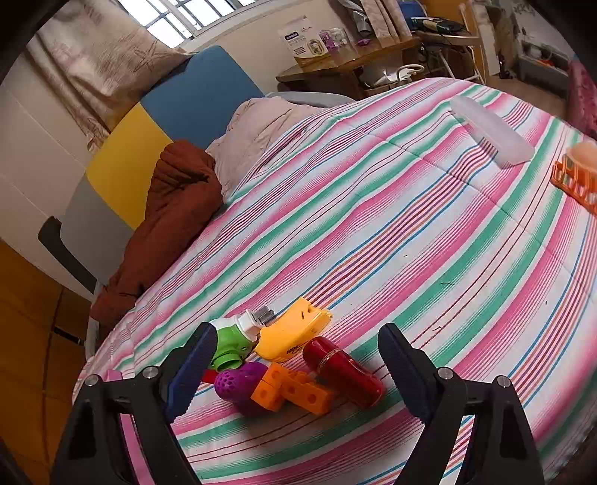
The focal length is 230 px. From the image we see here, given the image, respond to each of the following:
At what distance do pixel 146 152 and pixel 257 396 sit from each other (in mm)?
880

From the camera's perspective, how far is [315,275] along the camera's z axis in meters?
0.224

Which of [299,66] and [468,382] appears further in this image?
[299,66]

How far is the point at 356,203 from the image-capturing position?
24.1 centimetres

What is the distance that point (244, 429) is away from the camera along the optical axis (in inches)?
6.70

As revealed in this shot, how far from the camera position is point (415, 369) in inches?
2.87

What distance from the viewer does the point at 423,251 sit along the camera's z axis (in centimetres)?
18.0

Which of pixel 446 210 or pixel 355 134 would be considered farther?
pixel 355 134

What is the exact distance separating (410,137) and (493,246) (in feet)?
0.629

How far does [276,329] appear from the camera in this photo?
0.187 m

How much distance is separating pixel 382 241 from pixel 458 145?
177 millimetres

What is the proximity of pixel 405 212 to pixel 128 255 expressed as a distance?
1.785ft

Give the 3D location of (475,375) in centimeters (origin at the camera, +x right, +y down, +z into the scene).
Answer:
(12.6, 8.0, 11.0)

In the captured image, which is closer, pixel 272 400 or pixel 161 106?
pixel 272 400

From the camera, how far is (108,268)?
80.3 cm

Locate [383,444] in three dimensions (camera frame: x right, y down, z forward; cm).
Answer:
(6.2, 13.1, 11.7)

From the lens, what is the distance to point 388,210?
220 mm

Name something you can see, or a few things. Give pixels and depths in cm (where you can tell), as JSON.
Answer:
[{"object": "clear long case", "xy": [493, 130]}, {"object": "striped bedspread", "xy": [410, 231], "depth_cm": 19.4}, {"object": "orange rack", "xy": [575, 179]}]
